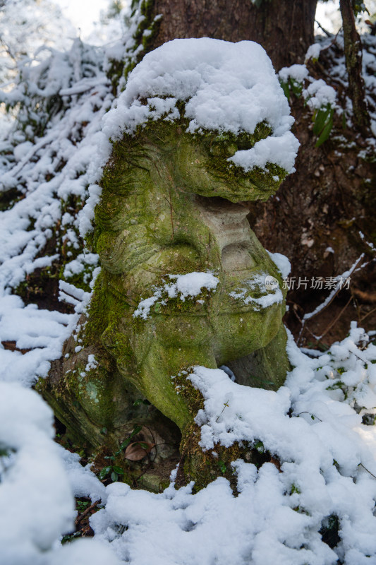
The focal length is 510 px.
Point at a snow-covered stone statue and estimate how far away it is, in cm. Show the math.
Position in the image: (181, 239)
Edge pixels: (119, 439), (226, 44)
Size in the image = √((226 − 119)² + (439 − 44)²) = 409 px
Actual size ≈ 67.0 cm
Depth = focal length × actual size ÷ size in the image = 510 × 67.0 ÷ 409 = 83.5 cm
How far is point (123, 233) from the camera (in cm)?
85.3
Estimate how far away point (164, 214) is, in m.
0.84
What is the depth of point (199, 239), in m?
0.83
